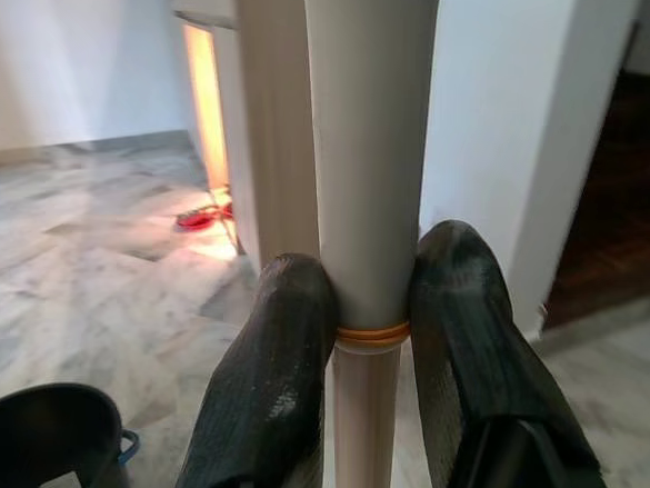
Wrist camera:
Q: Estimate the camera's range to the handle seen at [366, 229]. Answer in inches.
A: 3.4 inches
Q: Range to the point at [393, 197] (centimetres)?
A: 8.4 centimetres
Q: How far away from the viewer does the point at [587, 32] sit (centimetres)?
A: 81.7 centimetres
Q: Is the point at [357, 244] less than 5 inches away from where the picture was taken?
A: Yep
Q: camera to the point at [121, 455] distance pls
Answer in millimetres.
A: 714 millimetres
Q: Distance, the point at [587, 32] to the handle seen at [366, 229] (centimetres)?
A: 95.1 centimetres
